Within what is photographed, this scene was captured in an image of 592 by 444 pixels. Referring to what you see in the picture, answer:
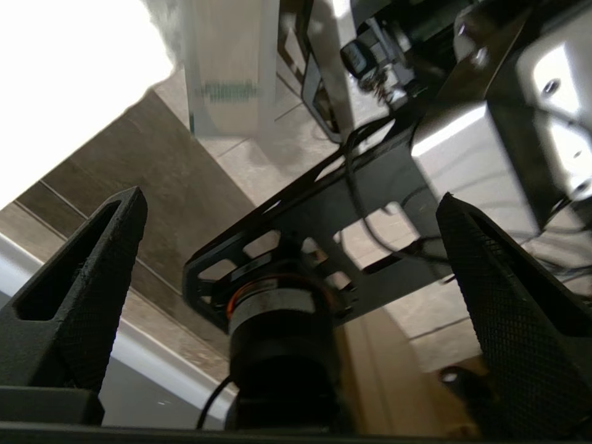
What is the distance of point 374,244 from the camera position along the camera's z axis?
332 millimetres

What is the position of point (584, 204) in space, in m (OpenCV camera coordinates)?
(0.221, -0.013, 0.326)

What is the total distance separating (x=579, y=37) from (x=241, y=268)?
0.267 meters

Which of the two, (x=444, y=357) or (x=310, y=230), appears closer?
(x=310, y=230)

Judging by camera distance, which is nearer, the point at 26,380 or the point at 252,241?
the point at 26,380

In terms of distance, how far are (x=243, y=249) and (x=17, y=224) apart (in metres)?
0.397

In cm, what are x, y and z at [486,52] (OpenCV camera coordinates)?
(12.9, -11.5, 28.4)

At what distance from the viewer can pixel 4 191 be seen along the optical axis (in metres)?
0.188

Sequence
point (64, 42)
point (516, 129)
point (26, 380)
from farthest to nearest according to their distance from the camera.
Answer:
point (516, 129), point (64, 42), point (26, 380)

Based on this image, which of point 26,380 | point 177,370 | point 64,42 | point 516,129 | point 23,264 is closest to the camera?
point 26,380

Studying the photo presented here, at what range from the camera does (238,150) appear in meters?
1.144

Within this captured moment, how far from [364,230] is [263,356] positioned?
12.4 centimetres

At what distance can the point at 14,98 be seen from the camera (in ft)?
0.528

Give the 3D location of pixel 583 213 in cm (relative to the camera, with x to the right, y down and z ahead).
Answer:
(22.5, -0.7, 33.3)

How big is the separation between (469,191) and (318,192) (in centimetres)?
10.7

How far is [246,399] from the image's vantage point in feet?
0.888

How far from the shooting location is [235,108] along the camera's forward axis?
0.174 m

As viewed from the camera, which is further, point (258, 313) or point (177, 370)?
point (177, 370)

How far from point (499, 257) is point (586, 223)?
11.92 inches

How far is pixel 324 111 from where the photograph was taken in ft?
2.869

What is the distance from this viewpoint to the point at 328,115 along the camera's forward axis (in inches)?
34.46

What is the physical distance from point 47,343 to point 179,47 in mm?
127

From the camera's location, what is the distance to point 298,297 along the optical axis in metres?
0.306
